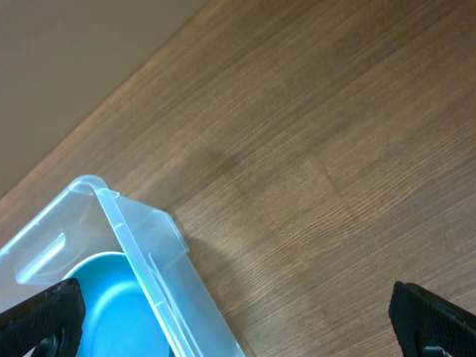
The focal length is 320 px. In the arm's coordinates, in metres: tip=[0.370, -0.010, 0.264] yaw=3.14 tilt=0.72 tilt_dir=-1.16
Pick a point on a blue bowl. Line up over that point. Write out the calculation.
Blue bowl: pixel (123, 333)
Spot straight below the gripper: (331, 262)
Offset right in the image ≈ -0.241 m
Offset up in the image ≈ -0.085 m
Image right, in the arm's axes = (cos(yaw), sin(yaw)) = (cos(3.14), sin(3.14)) = (-1.000, 0.002)
Image up, in the arm's axes = (-sin(yaw), cos(yaw)) = (-0.002, -1.000)
Move = offset right × image right + offset up × image up = -0.241 × (-1.000, 0.002) + (-0.085) × (-0.002, -1.000) = (0.241, 0.085) m
Goal = tip + move = (0.370, -0.010) + (0.241, 0.085) = (0.611, 0.075) m
Distance to move = √(0.241² + 0.085²) = 0.256 m
Lined up before moving (within 0.02 m)? 0.256 ≥ 0.02, so no
